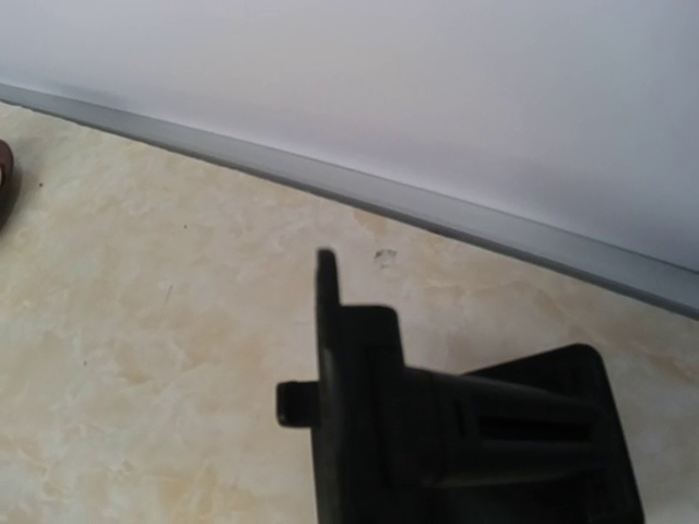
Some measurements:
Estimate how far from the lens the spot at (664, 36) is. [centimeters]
Approximately 15.8 cm
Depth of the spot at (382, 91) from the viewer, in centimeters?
Approximately 25.3 cm
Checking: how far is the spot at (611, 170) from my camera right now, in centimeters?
Approximately 21.5 cm
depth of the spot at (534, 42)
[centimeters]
Approximately 18.8 cm
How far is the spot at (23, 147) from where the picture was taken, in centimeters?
Approximately 43.3 cm
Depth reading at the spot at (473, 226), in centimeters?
Approximately 27.4 cm
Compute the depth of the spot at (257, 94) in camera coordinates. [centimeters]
Approximately 30.9 cm
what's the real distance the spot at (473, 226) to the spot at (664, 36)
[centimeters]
Approximately 13.4 cm
